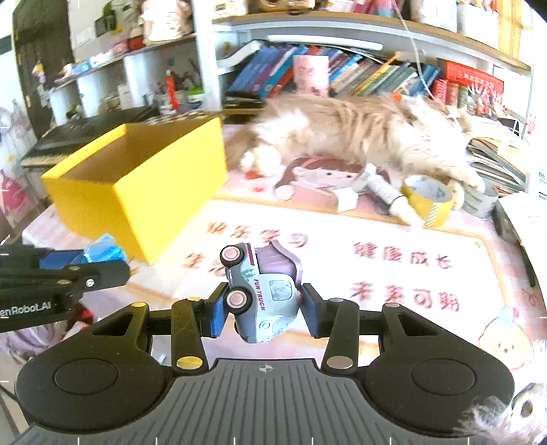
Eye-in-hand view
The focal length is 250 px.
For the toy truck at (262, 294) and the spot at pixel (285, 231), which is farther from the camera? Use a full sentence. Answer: Depth comparison of the toy truck at (262, 294) and the spot at pixel (285, 231): the farther is the spot at pixel (285, 231).
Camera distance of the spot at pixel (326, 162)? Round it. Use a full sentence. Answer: As far as I can tell, the spot at pixel (326, 162) is 0.47 metres from the camera.
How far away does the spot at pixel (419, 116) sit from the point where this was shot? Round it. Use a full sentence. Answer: From where the picture was taken, the spot at pixel (419, 116) is about 0.41 metres away.
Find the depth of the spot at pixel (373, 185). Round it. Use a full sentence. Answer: Measured from the camera, the spot at pixel (373, 185) is 0.36 metres away.
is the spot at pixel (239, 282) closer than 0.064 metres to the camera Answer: No
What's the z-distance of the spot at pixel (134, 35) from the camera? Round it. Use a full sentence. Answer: The spot at pixel (134, 35) is at a depth of 0.63 metres.
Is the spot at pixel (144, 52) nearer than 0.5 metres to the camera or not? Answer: No
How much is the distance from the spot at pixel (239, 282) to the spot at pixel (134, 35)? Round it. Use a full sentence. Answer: Measured in 3D, the distance from the spot at pixel (239, 282) to the spot at pixel (134, 35) is 0.99 metres.
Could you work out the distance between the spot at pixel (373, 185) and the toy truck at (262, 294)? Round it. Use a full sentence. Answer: A string stretched from the spot at pixel (373, 185) to the toy truck at (262, 294) would measure 0.30 metres.
